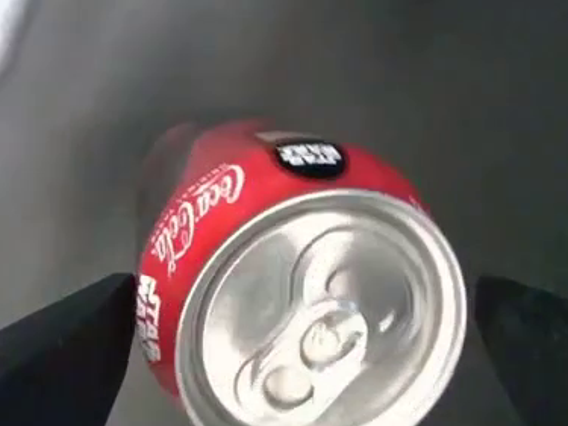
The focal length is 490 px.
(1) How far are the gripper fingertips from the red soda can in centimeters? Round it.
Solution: 2 cm
